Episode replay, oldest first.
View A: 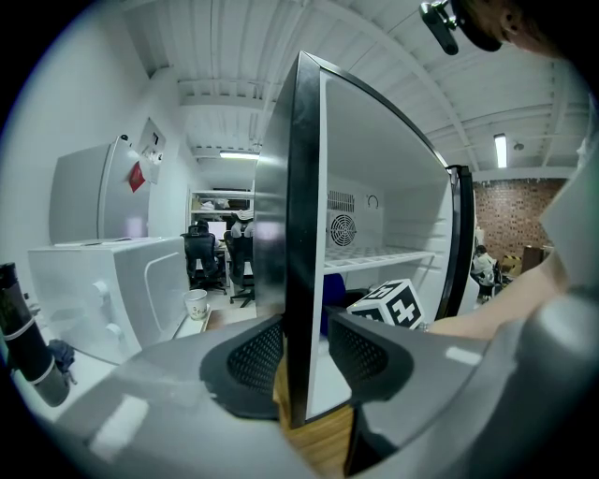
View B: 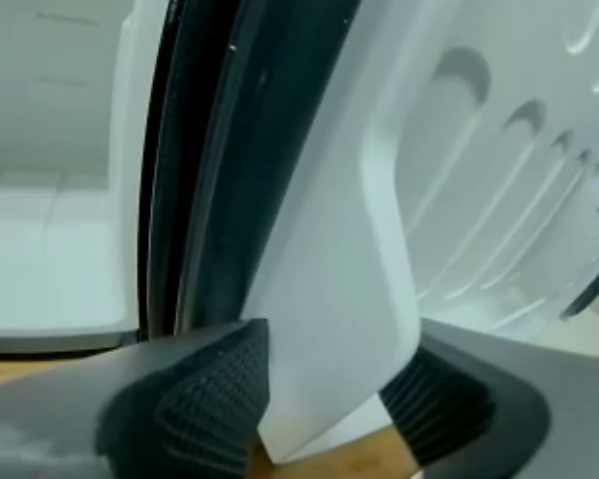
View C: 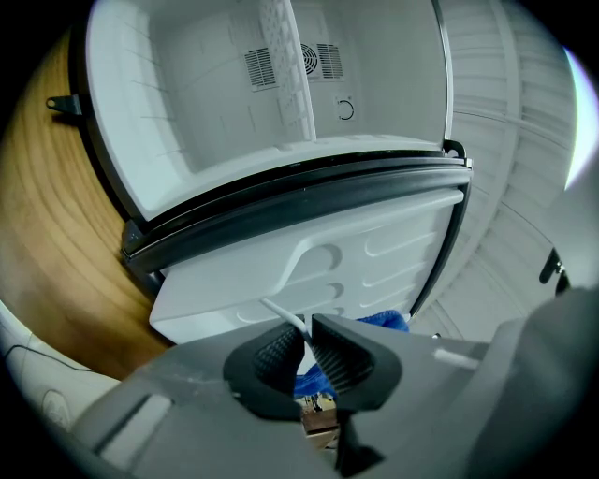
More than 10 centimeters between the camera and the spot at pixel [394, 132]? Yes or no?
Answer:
Yes
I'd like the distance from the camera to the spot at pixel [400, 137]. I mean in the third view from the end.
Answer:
Approximately 15.8 centimeters
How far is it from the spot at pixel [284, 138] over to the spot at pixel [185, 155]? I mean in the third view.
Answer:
Approximately 20.1 centimeters
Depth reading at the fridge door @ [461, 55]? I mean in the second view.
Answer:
Approximately 8.6 centimeters
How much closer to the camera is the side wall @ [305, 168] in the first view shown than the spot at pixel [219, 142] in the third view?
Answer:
14.9 centimeters
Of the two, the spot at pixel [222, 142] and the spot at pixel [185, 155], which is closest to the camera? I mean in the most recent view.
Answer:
The spot at pixel [185, 155]
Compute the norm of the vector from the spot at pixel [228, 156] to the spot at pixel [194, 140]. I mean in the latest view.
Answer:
Approximately 8.4 centimeters
